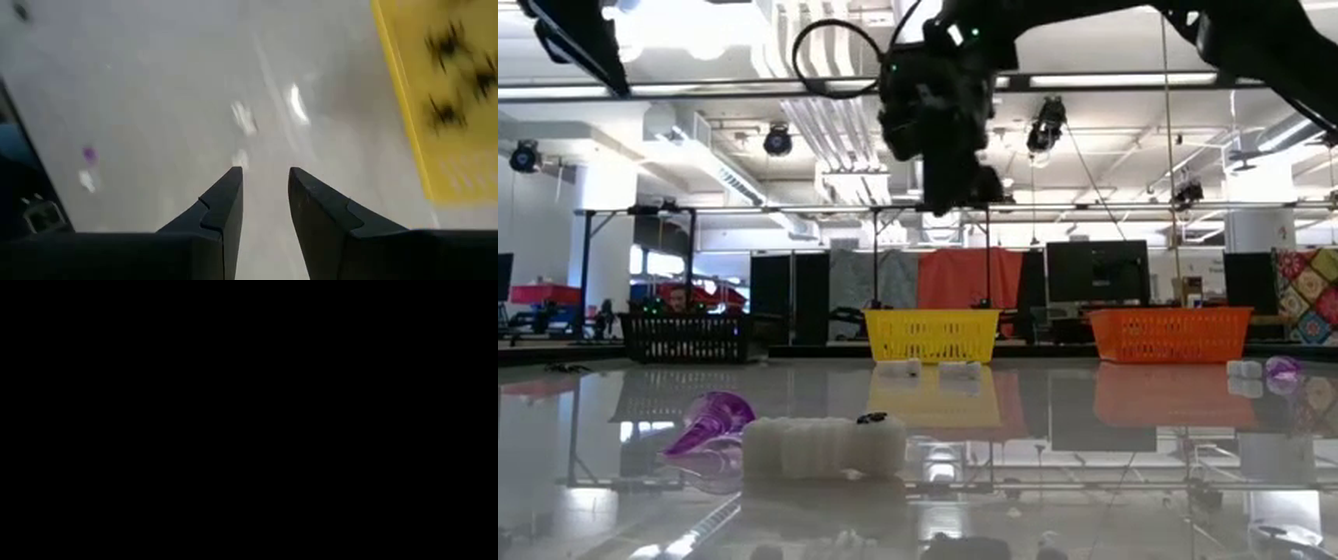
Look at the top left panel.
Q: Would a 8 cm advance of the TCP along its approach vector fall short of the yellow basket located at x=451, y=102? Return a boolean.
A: true
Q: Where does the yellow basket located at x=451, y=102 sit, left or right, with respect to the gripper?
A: Right, as far as I can tell.
